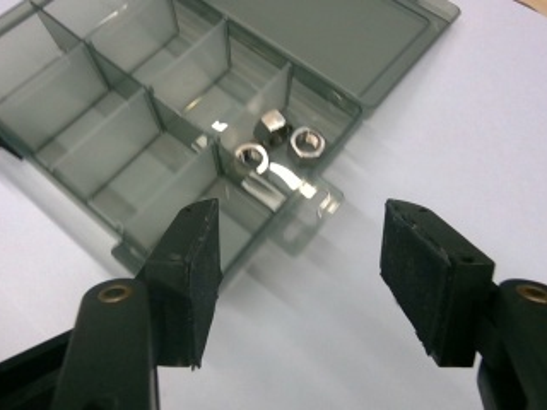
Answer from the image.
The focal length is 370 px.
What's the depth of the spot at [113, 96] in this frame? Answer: 239 mm
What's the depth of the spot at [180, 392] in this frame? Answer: 182 mm
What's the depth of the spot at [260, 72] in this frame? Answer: 249 mm
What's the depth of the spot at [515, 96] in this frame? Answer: 255 mm
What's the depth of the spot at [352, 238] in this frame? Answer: 214 mm
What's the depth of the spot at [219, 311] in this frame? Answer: 197 mm
